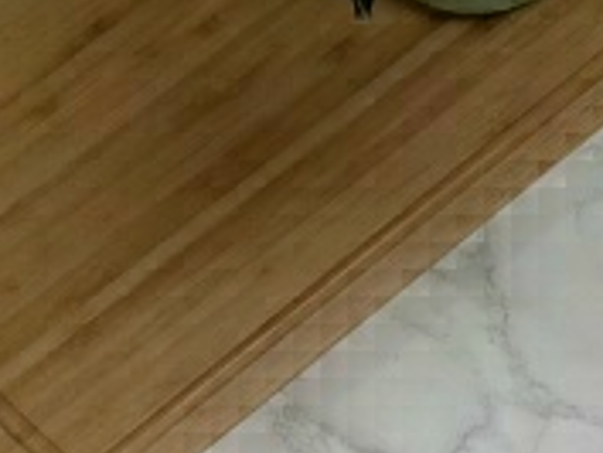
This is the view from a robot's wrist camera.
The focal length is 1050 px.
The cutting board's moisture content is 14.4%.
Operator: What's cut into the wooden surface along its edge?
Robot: A groove runs along the edge of the wood.
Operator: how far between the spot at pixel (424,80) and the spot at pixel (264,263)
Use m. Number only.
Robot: 0.10
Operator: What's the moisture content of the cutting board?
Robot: The cutting board's moisture content is 14.4%.
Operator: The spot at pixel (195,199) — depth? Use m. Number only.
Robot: 0.44
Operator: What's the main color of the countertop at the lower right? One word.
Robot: White
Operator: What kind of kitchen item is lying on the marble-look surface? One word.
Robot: Board
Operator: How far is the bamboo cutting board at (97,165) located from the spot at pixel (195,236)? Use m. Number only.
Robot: 0.05
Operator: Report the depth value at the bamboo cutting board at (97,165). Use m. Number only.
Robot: 0.45
